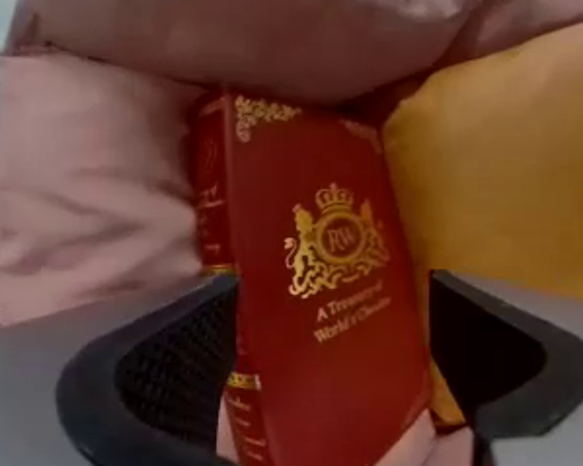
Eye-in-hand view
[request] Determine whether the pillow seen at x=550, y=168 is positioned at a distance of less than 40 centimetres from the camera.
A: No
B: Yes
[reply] B
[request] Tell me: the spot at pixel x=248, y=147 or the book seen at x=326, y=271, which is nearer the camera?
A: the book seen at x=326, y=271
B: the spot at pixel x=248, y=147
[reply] B
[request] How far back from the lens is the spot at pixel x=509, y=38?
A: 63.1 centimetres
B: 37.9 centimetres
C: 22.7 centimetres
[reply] C
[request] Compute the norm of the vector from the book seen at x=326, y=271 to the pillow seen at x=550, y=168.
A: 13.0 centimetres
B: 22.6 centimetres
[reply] B
